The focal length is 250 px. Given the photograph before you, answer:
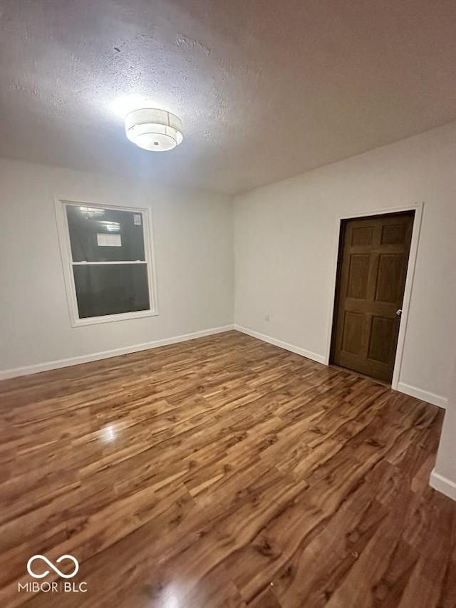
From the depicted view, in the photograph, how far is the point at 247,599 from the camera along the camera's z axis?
1110 millimetres

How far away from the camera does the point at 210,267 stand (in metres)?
4.70

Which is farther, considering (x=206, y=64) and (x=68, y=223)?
(x=68, y=223)

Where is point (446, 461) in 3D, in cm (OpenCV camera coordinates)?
(143, 103, 161)

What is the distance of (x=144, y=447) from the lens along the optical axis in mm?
2023

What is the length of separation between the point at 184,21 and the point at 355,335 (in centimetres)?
334

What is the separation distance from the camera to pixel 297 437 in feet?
6.98

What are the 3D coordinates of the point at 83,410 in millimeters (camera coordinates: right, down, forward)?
(-1500, 1098, 2539)

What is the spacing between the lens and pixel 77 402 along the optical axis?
8.78 ft

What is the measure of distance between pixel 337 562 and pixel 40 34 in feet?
10.3

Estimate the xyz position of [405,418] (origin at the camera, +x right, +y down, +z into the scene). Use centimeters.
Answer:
(170, 110, 235)

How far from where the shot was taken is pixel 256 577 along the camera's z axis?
3.90 feet

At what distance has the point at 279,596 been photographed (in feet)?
3.68

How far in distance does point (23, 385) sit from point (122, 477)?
2.18 meters

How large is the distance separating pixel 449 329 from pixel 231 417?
2.28 meters

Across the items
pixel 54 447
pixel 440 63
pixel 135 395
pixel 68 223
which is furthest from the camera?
pixel 68 223

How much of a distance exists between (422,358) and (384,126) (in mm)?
2314

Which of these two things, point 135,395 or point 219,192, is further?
point 219,192

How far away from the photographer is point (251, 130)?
2303mm

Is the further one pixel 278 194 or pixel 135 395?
pixel 278 194

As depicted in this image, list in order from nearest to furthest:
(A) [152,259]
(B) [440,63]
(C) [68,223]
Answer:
(B) [440,63] < (C) [68,223] < (A) [152,259]

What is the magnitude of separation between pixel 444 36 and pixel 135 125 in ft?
6.57

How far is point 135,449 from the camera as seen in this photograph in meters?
2.00
